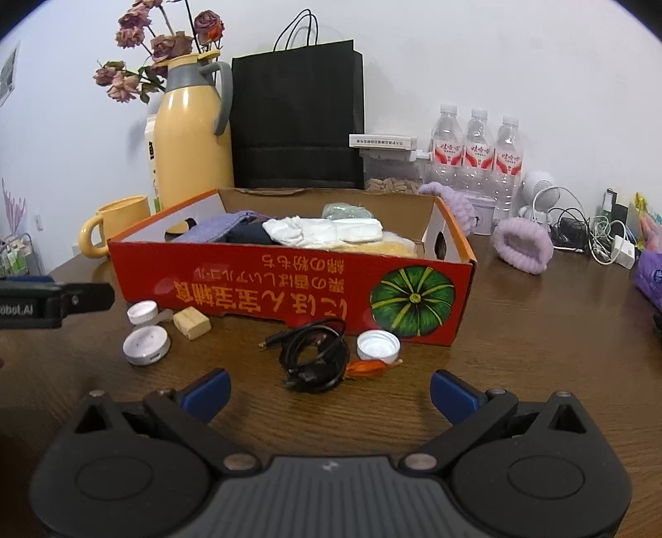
Prompt: Moving the yellow thermos jug which way, left or right, would make it more off-centre in the picture?
Response: left

Prompt: If a torch held at the camera lights two identical objects, which ends up lit more strongly, the yellow thermos jug or the cap @ (373, 344)?
Response: the cap

Prompt: Which side of the cap @ (373, 344) is the midpoint between the yellow thermos jug and the cap @ (373, 344), right or left?
Response: left

Prompt: Rotating the picture 90 degrees counterclockwise, which would sit farther right, the cap @ (373, 344) or the yellow thermos jug?
Response: the cap

Prompt: Using the usual image convention with the origin at the top-left corner, which has a smaller row index: the cap @ (373, 344) or the yellow thermos jug?
Response: the yellow thermos jug

